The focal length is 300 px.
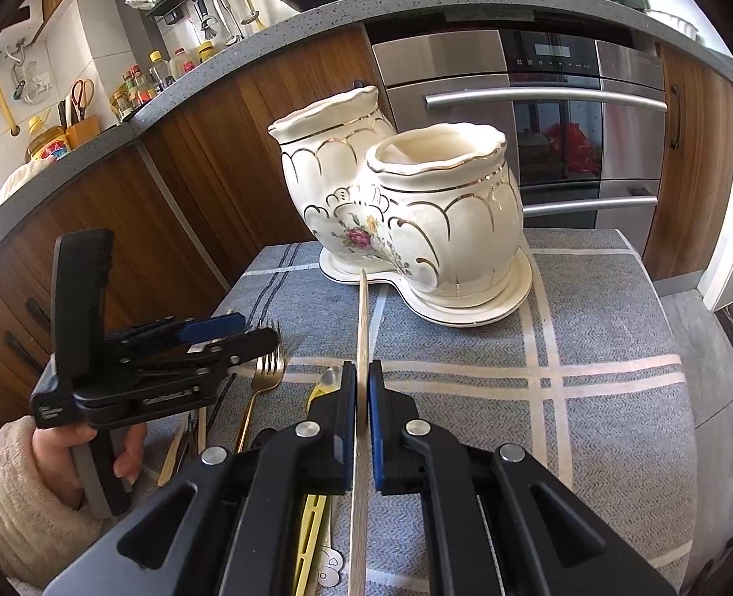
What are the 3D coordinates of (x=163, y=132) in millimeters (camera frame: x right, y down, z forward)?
(-384, -317, 407)

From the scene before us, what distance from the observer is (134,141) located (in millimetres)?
393

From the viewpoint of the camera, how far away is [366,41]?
320 mm

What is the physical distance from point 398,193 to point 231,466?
13.5 centimetres

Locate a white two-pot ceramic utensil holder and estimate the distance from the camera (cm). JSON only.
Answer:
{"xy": [411, 213], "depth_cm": 14.4}

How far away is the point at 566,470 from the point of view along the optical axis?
0.362 feet

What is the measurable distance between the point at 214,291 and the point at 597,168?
862 millimetres

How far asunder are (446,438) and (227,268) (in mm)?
676

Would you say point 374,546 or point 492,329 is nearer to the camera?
point 374,546

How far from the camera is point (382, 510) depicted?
0.422 ft

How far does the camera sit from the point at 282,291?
0.29 meters

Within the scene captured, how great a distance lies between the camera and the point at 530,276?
18.6cm

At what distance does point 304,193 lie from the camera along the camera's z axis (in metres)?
0.19

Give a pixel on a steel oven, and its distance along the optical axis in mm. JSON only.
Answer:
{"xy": [557, 126], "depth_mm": 370}

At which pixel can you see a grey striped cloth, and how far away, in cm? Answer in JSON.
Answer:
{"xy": [581, 359], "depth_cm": 15.1}

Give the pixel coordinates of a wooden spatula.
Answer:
[361,330]

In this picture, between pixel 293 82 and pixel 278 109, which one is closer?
pixel 293 82

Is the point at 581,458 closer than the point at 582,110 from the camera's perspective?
Yes

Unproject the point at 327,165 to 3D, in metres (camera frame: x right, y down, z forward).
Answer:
(-0.024, -0.082, 0.172)

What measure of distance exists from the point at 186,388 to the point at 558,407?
0.20 m

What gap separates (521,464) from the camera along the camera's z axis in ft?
0.19
